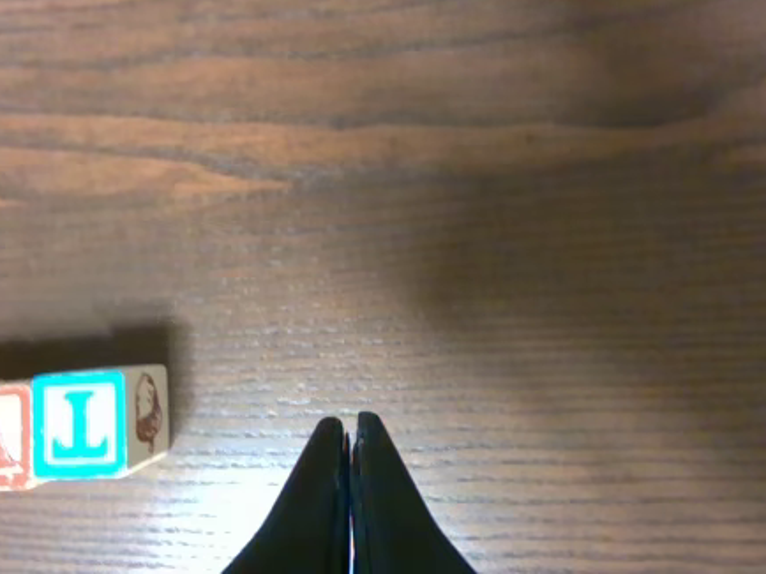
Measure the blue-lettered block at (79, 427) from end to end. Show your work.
Physical span ≈ 3.0 cm
Edge pixels: (78, 373), (81, 477)
Span in the image = √((81 − 78)² + (477 − 373)²) = 104 px
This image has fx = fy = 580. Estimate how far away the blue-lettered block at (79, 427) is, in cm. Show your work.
Depth = focal length × physical span / span in the image = 580 × 3.0 / 104 = 16.7 cm
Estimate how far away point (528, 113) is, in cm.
19.1
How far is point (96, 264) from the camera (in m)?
0.20
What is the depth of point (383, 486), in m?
0.07
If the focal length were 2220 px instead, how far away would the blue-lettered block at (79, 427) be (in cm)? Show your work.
Depth = focal length × physical span / span in the image = 2220 × 3.0 / 104 = 64.0 cm
